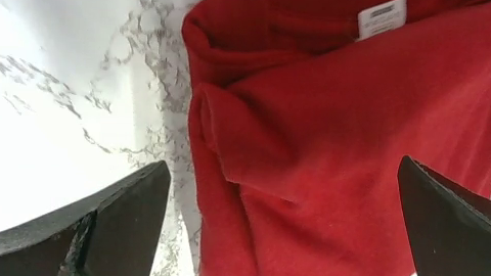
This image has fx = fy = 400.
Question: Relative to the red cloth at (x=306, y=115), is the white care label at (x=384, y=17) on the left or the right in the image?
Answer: right

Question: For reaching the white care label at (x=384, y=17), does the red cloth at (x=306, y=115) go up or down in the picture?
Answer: up

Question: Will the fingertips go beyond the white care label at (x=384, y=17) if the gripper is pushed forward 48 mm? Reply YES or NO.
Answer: NO

